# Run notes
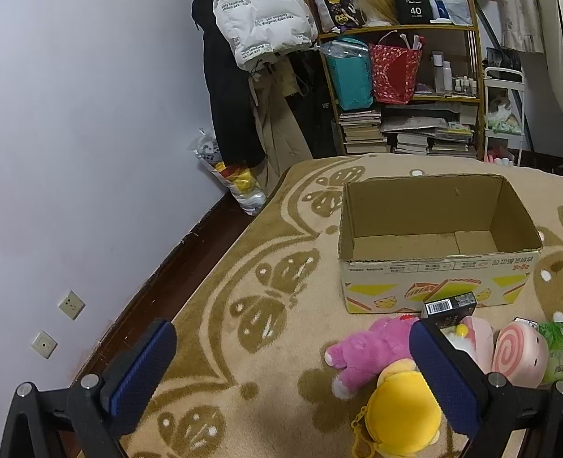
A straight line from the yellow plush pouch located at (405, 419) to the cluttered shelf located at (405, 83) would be 1129 millimetres long.
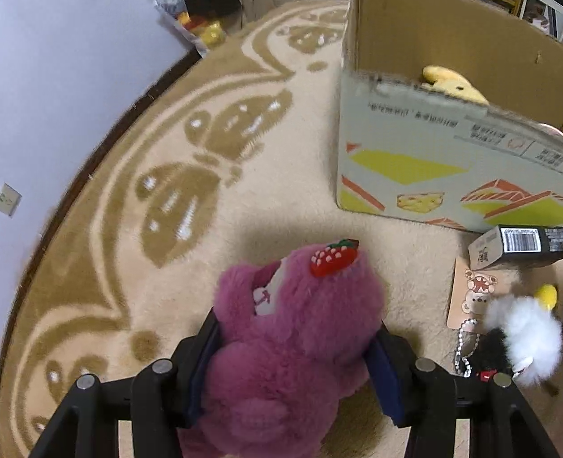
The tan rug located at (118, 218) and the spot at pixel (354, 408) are 247 millimetres apart.
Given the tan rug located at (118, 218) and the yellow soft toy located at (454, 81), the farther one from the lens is the tan rug.
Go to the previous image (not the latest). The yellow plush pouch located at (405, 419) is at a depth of 192 millimetres.
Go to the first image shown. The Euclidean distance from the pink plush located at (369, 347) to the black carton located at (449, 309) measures 103 millimetres.
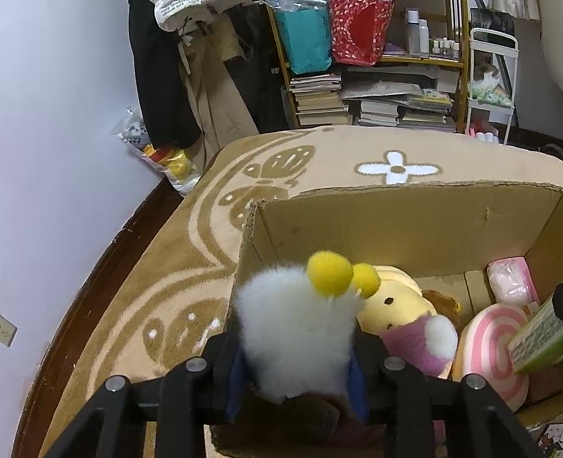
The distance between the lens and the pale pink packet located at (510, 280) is 175 millimetres.
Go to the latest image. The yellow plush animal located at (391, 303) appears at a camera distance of 177 millimetres.
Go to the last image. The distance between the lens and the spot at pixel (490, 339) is 131 millimetres.
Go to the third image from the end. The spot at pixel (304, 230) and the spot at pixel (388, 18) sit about 1039 millimetres from each other.
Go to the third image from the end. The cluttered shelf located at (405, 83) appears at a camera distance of 926 millimetres.
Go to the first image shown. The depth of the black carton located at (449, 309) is 261 millimetres.
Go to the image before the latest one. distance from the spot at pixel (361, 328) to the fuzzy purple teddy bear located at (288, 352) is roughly 26 millimetres
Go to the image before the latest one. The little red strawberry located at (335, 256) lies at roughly 91 millimetres from the camera.
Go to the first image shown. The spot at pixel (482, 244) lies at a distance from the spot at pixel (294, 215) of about 370 millimetres.
